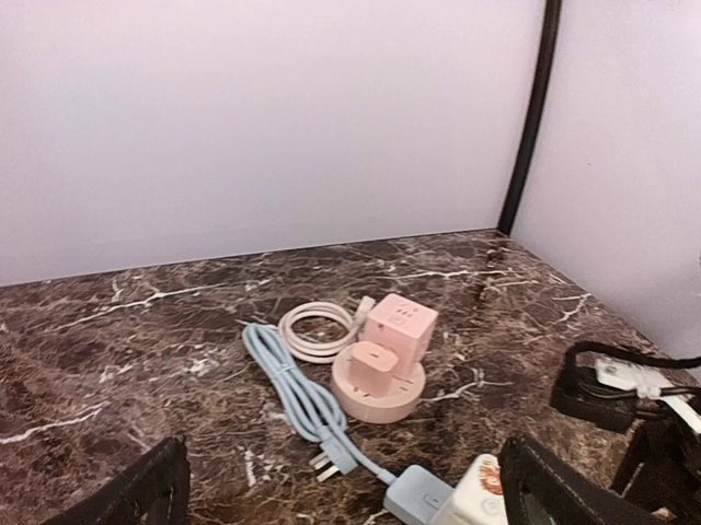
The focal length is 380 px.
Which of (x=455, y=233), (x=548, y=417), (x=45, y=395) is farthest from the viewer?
(x=455, y=233)

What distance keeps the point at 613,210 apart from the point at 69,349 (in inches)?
38.09

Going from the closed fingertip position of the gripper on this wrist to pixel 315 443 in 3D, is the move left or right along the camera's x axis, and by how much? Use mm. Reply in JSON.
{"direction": "left", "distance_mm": 27}

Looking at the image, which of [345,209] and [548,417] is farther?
[345,209]

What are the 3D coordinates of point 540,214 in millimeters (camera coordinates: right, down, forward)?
(482, -119, 819)

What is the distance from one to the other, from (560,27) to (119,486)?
1.003 m

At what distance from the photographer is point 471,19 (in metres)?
0.596

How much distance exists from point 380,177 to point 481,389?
436 mm

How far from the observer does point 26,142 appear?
40.4 cm

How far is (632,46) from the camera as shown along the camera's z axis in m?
0.503

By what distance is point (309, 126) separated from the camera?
593 millimetres

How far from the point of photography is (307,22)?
499mm

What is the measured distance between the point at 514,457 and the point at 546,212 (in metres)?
0.865

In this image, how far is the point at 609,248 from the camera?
0.653 m

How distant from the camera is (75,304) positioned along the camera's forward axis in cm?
45.4

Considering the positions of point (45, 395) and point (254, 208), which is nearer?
point (45, 395)

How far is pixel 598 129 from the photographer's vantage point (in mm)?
632

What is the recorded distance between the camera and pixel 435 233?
32.72 inches

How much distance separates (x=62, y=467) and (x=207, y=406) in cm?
16.9

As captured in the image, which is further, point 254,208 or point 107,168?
point 254,208

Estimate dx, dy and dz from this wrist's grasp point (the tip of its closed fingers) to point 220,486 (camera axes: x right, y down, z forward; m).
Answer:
(-0.108, 0.141, 0.187)

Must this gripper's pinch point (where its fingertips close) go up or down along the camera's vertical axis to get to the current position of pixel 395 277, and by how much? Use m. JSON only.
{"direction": "up", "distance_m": 0.032}

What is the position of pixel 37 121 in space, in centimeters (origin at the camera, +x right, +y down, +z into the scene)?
(-44.6, -20.9, 39.9)

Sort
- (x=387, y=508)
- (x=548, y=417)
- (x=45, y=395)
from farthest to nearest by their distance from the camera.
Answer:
(x=548, y=417) > (x=45, y=395) > (x=387, y=508)

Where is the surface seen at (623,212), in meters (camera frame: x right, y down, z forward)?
(0.575, -0.105, 0.612)

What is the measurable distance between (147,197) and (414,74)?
50.7 centimetres

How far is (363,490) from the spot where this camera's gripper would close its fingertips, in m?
0.250
